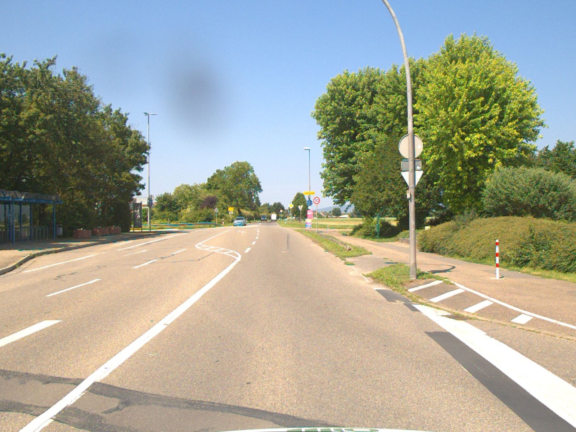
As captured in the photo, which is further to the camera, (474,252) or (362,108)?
(362,108)

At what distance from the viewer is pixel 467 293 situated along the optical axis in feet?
38.1

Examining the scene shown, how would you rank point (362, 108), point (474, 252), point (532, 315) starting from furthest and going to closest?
point (362, 108)
point (474, 252)
point (532, 315)

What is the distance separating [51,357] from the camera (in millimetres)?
6405

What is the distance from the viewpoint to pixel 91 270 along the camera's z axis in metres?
17.6

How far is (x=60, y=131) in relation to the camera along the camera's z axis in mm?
37816

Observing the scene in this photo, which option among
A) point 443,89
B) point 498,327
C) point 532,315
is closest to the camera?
point 498,327

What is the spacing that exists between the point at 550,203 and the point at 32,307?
20.2m

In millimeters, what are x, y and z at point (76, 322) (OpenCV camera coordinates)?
(-3113, 1488, 8642)

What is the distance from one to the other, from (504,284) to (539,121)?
28200 millimetres

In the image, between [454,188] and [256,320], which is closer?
[256,320]

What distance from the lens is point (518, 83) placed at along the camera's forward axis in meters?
36.9

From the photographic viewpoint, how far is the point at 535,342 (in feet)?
23.9

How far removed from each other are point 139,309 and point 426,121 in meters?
32.5

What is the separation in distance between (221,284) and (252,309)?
3592 mm

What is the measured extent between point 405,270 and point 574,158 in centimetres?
3755

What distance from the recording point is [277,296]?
11.4m

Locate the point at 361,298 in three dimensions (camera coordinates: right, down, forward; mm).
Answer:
(1456, 1541, 11426)

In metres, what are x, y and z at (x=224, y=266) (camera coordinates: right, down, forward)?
(-1.87, 1.44, 17.33)

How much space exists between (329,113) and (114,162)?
1914cm

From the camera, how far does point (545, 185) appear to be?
2355cm

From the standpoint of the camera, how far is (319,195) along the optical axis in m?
48.3

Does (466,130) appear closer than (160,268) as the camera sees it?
No
